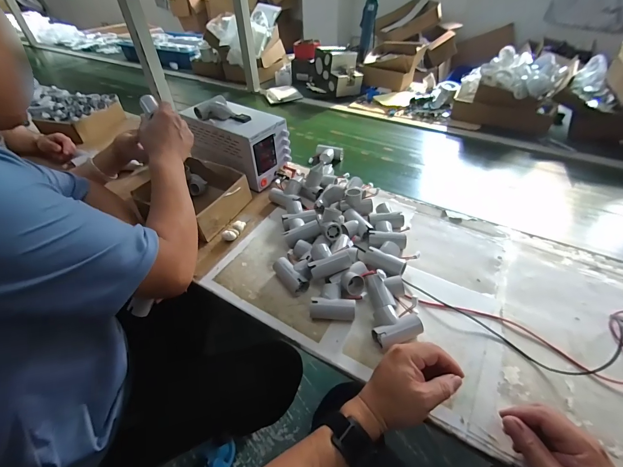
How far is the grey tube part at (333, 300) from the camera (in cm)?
50.3
